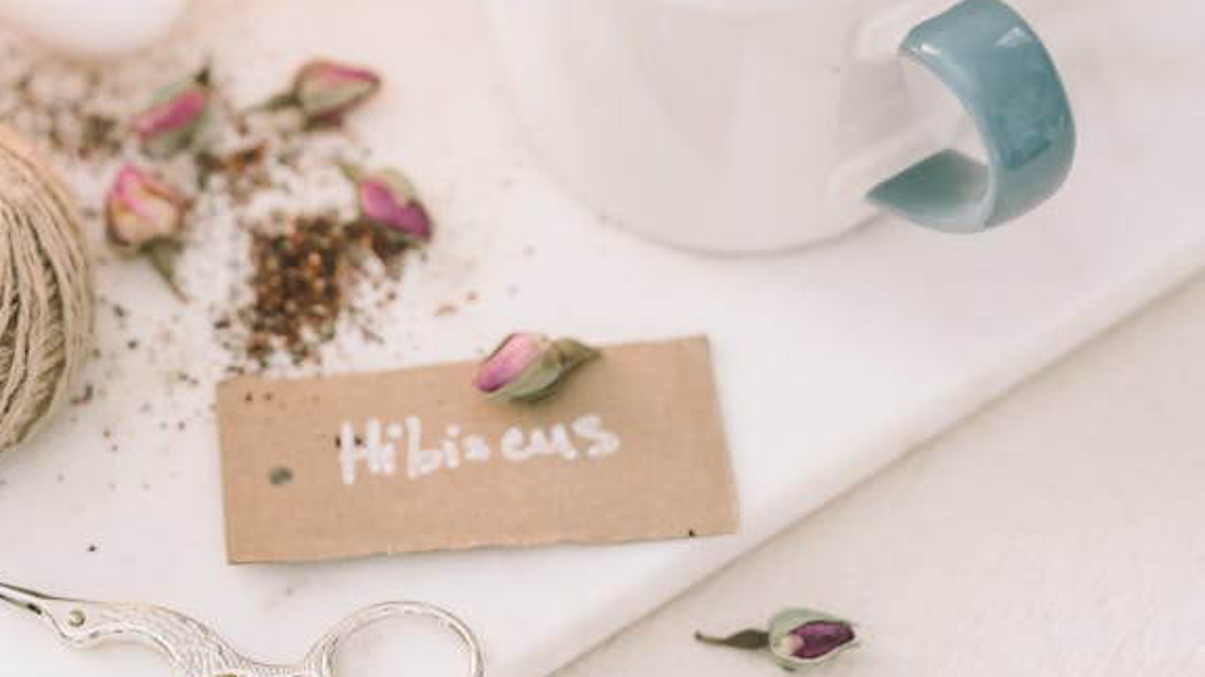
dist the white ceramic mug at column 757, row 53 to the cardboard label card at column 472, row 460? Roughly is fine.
Approximately 87 mm
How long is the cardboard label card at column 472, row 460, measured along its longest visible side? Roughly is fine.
Approximately 81 mm
